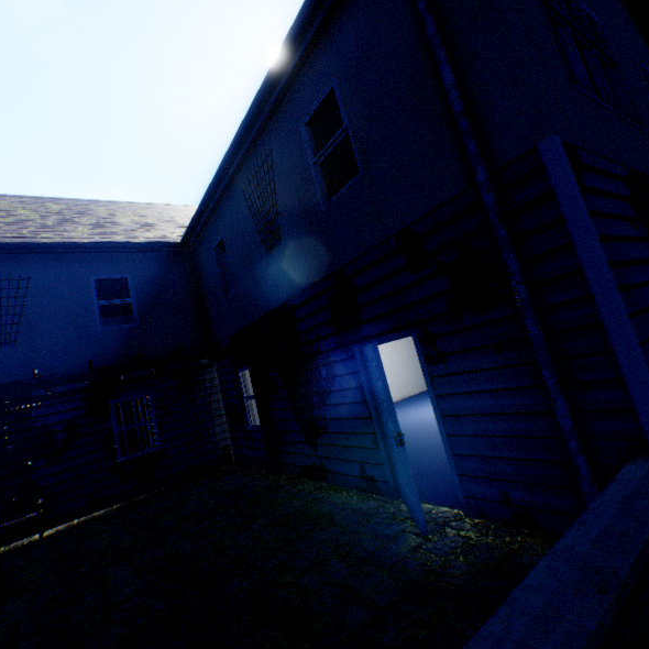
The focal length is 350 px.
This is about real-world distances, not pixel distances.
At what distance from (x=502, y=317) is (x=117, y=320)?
17.3 m

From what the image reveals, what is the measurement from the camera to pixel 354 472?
586 cm

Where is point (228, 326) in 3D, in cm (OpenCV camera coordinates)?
(-265, 4, 956)

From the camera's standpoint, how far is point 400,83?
4.13 metres

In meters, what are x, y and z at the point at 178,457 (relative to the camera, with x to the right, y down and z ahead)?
(-4.09, 3.70, 9.81)

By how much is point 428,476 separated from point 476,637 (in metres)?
4.36

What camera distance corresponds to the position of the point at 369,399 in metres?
5.32

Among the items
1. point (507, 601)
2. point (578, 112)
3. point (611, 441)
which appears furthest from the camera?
point (578, 112)

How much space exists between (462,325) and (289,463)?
5.31m

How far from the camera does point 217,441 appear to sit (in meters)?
10.5

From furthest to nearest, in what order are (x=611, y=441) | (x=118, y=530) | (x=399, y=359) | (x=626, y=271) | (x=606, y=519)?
(x=399, y=359) → (x=118, y=530) → (x=626, y=271) → (x=611, y=441) → (x=606, y=519)

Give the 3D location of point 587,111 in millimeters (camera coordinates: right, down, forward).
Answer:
(2881, -2334, 3896)

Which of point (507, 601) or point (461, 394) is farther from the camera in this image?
point (461, 394)

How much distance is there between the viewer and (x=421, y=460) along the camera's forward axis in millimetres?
6571

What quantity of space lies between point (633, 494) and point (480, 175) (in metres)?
2.78

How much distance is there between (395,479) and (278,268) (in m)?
4.26

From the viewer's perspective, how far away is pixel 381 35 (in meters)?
4.26

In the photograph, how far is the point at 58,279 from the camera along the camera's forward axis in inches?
361

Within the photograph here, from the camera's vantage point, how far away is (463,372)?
4011 millimetres

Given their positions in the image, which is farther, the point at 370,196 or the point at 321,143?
the point at 321,143

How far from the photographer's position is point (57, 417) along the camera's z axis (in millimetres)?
8515

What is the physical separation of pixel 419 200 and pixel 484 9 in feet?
5.85
